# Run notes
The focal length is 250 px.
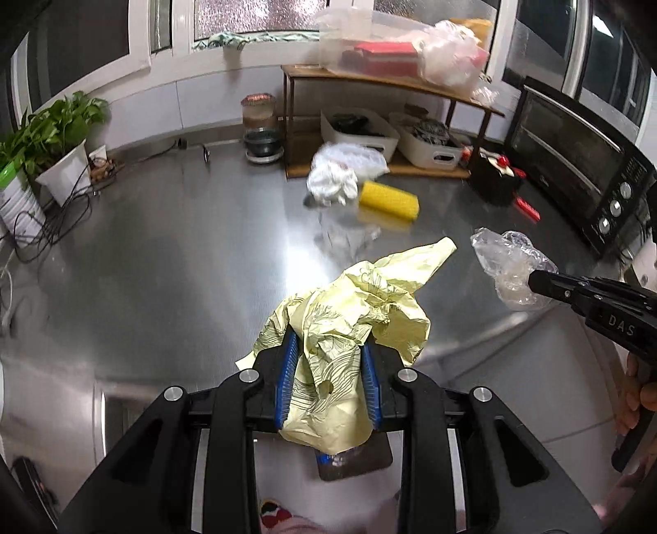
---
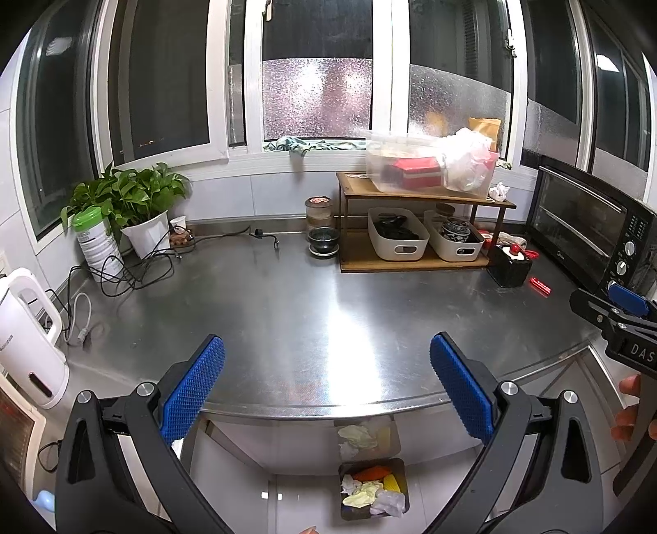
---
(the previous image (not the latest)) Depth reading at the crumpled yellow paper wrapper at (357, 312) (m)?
0.113 metres
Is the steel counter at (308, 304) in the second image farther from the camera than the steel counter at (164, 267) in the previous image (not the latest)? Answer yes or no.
yes
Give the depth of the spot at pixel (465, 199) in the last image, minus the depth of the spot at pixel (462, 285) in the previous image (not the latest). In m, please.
0.210 metres
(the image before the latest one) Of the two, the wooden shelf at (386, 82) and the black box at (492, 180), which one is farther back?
the black box
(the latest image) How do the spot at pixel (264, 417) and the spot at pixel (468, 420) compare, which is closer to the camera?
the spot at pixel (468, 420)
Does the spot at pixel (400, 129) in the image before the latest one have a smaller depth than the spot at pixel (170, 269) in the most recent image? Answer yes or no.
yes
